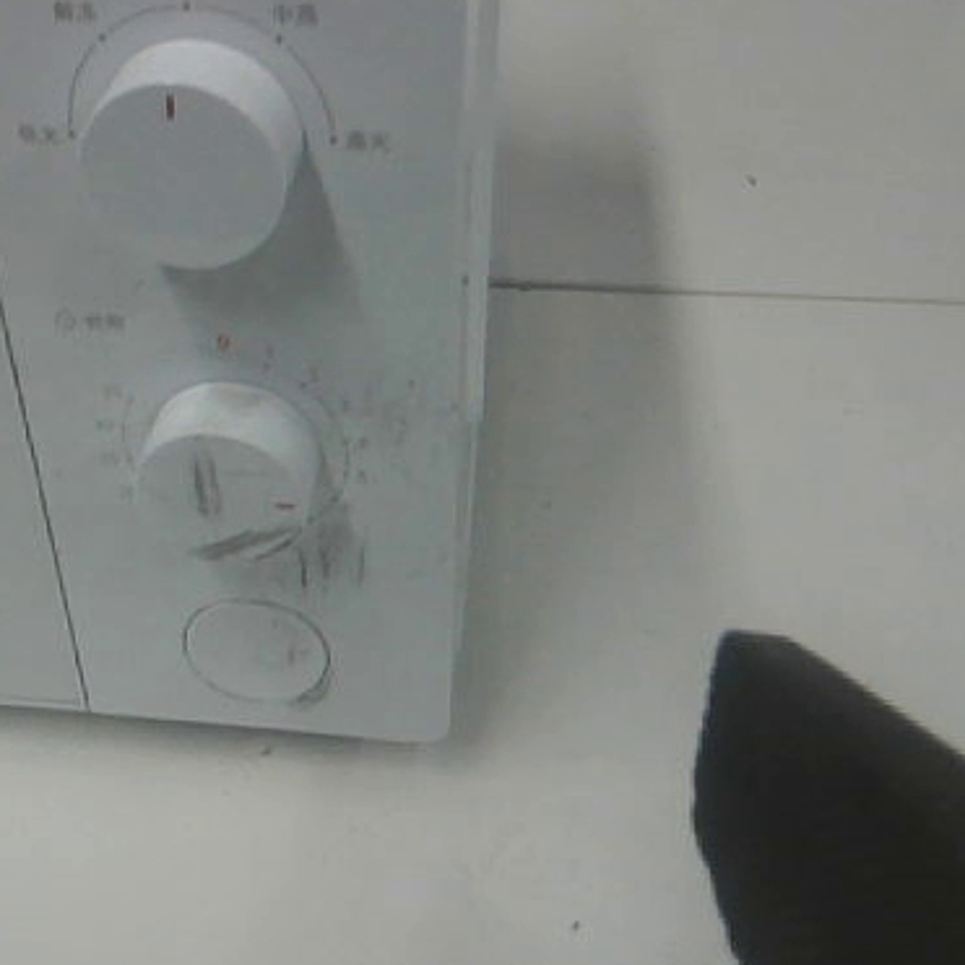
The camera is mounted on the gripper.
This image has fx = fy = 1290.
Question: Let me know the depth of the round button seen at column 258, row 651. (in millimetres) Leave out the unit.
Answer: 310

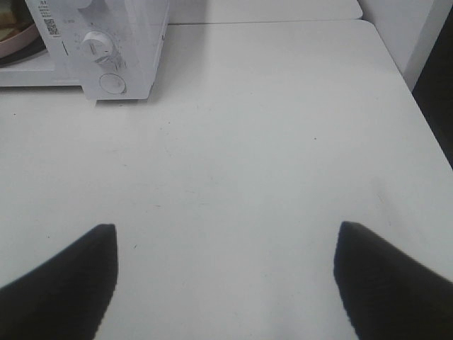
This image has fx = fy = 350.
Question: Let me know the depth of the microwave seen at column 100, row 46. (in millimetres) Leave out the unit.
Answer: 441

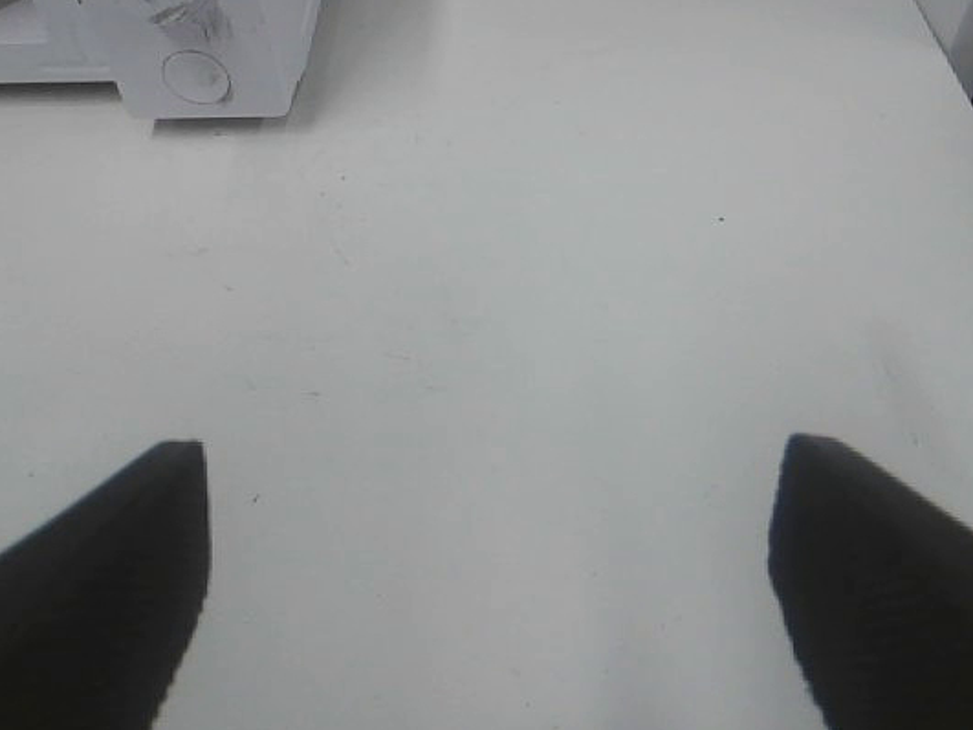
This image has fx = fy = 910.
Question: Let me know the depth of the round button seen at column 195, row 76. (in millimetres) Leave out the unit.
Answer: 503

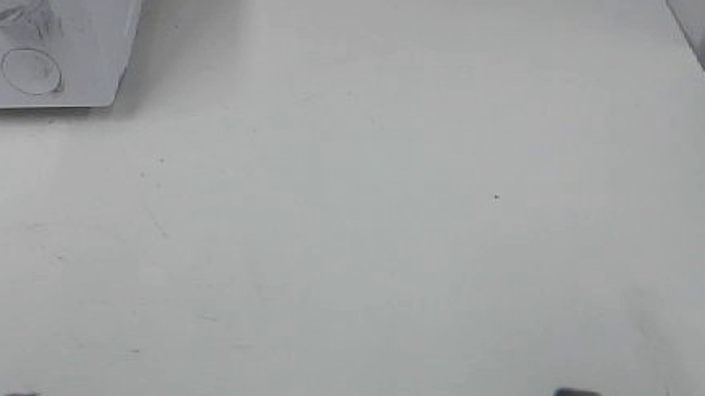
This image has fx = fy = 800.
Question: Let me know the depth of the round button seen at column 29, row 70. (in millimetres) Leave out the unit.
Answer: 501

